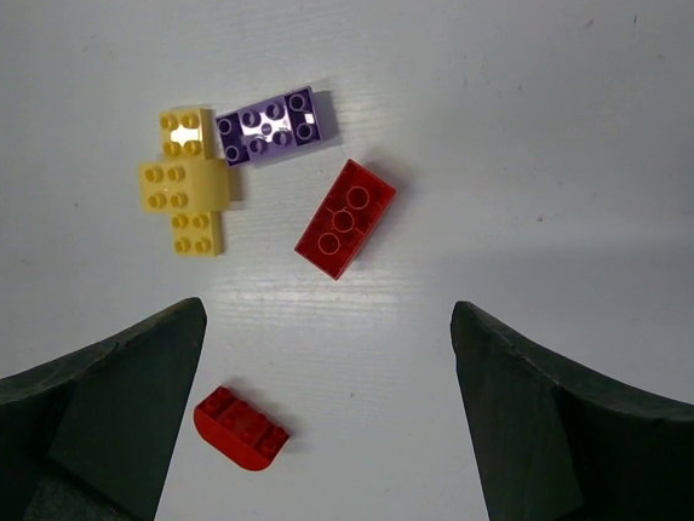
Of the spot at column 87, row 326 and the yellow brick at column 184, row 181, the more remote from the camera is the spot at column 87, row 326.
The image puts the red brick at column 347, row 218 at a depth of 27.3 centimeters.
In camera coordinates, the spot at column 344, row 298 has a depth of 30.3 centimeters.
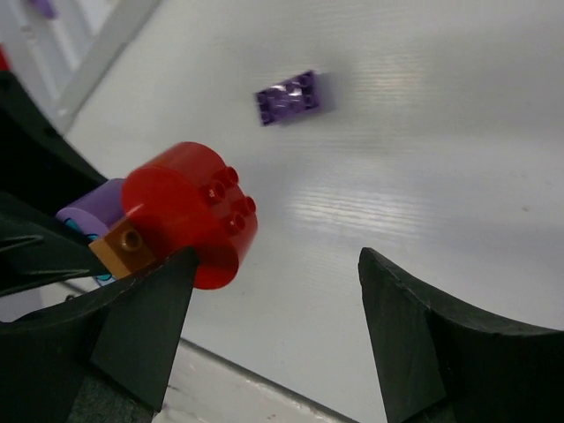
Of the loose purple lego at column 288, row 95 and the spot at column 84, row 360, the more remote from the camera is the loose purple lego at column 288, row 95.
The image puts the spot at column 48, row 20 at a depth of 50.2 centimeters.
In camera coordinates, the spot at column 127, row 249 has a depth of 14.4 centimeters.
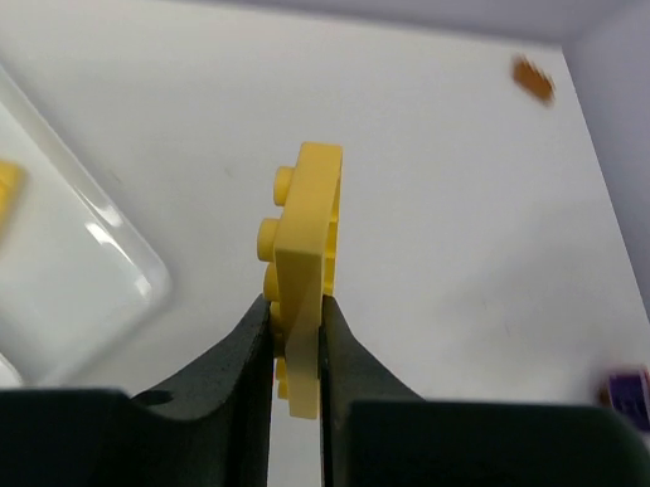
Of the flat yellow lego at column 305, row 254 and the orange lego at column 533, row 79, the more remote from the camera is the orange lego.
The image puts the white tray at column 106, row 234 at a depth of 31.7 centimeters.
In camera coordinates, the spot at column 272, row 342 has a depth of 12.2 centimeters.
